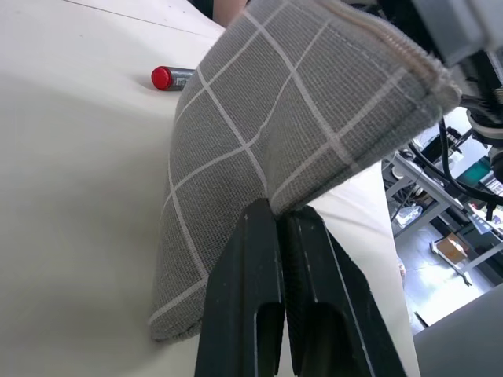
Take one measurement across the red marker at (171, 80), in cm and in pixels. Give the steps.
Physical size: about 1.9 cm
Edge pixels: (170, 90), (173, 67)
Size in the image = sqrt((173 - 170)^2 + (90 - 67)^2) = 23 px
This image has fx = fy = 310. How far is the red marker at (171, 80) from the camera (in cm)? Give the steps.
Distance = focal length * physical size / size in the image = 310 * 1.9 / 23 = 25.6 cm
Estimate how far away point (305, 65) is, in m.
0.10
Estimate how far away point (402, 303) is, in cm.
23.3
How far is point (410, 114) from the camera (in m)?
0.06
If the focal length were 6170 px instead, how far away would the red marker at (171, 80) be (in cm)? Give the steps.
Distance = focal length * physical size / size in the image = 6170 * 1.9 / 23 = 509.7 cm
